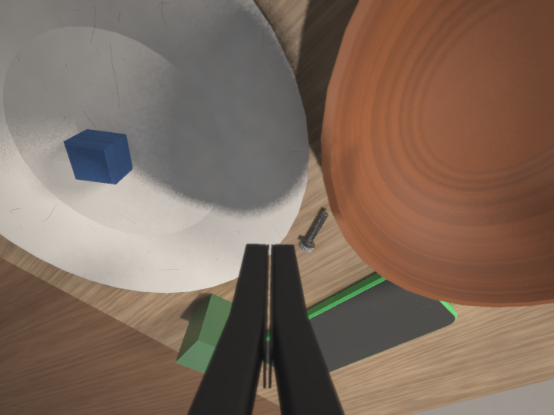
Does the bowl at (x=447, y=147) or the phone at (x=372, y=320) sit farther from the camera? the phone
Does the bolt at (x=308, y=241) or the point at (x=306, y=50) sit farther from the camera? the bolt at (x=308, y=241)
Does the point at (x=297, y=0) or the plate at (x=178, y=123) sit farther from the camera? the plate at (x=178, y=123)
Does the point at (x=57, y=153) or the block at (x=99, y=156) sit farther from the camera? the point at (x=57, y=153)
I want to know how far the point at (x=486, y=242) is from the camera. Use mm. 139 mm
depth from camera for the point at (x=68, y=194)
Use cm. 15.8 cm
